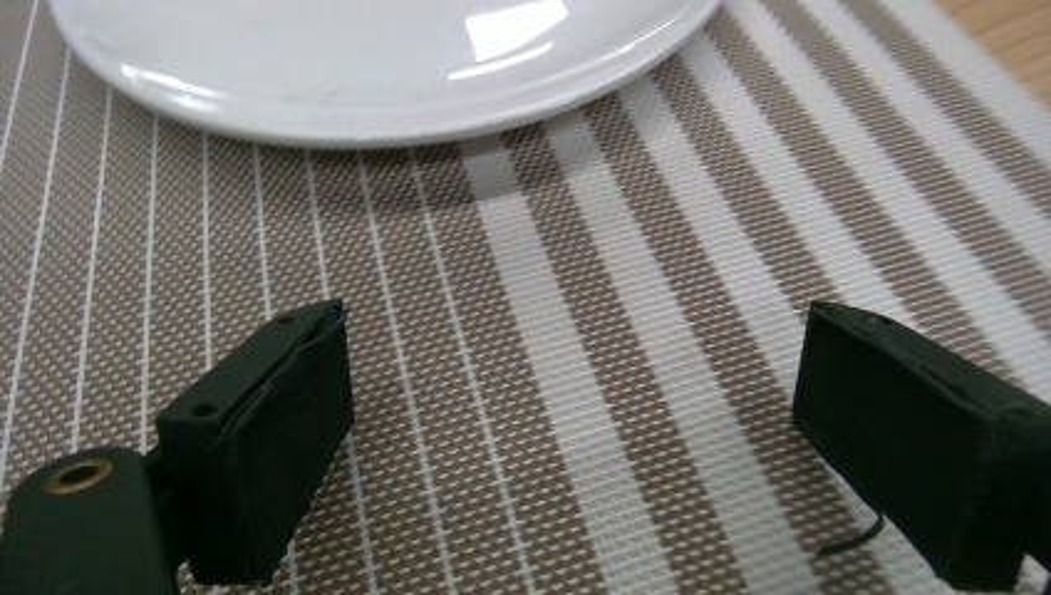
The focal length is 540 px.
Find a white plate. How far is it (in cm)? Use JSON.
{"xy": [375, 60], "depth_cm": 14.9}
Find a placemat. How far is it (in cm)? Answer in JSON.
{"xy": [596, 283], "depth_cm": 11.7}
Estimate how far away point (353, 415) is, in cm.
9.4
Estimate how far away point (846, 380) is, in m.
0.076
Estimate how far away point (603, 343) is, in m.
0.111
